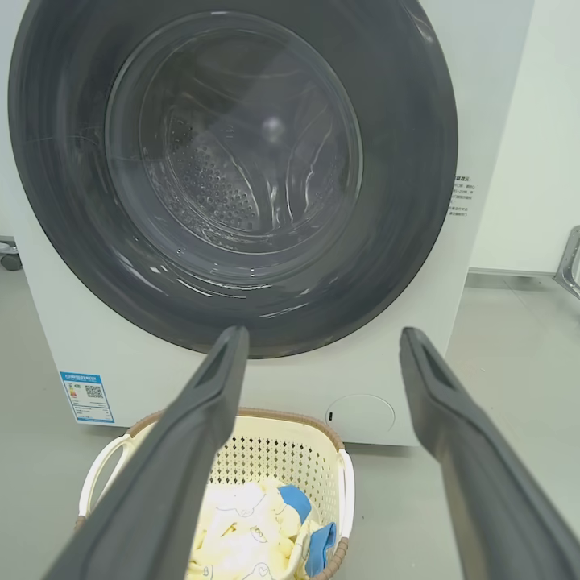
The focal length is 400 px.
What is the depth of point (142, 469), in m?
0.068
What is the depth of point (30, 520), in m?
0.523
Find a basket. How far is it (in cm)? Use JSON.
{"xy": [285, 448], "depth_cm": 55.5}
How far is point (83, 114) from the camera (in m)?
0.418
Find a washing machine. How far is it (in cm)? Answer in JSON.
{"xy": [242, 143], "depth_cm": 46.6}
